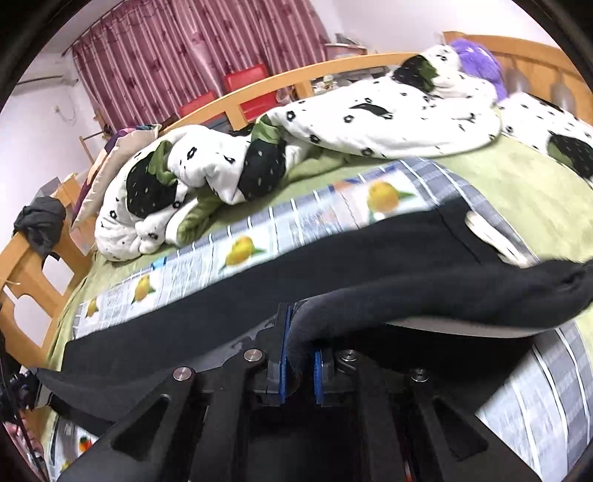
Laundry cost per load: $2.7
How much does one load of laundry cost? $2.7 per load
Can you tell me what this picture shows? It shows a fisheye view of a gripper pinching black cloth that lies on a checked cloth with yellow fruit prints, on a bed with a wooden frame, with white bedding and pink curtains behind.
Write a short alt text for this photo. A gripper holds a piece of black fabric over a wooden bed with patterned bedding.
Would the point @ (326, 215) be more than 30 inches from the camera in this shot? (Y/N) N.
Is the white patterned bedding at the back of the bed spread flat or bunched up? It is bunched up in a loose heap.
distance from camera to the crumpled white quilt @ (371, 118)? 17.1 inches.
